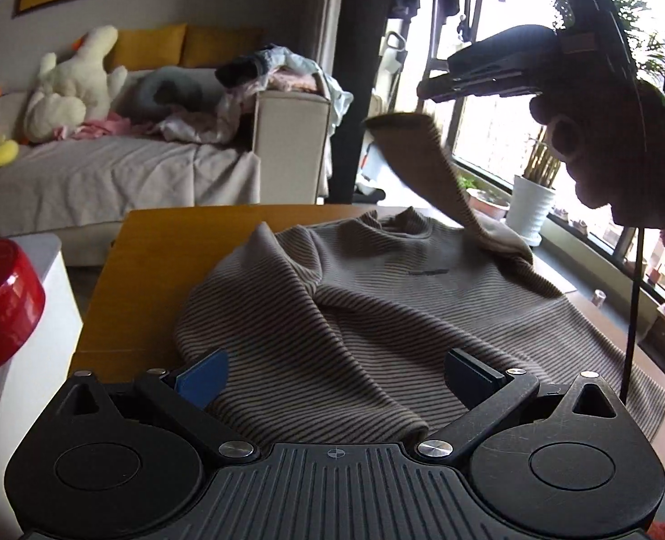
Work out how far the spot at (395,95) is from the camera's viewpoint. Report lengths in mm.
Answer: Looks like 3914 mm.
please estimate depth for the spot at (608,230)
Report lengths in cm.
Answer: That's 161.2 cm.
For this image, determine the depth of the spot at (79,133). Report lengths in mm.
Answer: The spot at (79,133) sits about 1006 mm away.
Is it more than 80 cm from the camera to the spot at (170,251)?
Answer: no
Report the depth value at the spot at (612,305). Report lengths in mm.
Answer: It's 1429 mm away.
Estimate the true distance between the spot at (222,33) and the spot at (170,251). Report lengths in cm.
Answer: Close to 157.6 cm.
